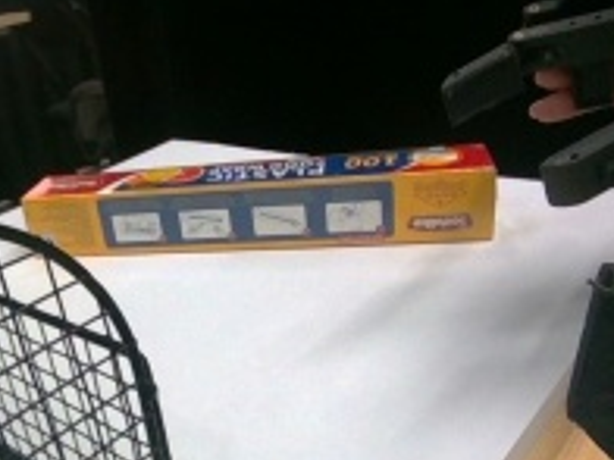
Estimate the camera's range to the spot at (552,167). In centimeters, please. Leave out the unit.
29
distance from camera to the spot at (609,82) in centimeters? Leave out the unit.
36
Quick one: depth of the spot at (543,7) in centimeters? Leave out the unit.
37
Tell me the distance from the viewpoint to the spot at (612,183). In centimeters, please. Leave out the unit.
29
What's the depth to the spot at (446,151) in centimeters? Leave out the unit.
51
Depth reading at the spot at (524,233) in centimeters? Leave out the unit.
50
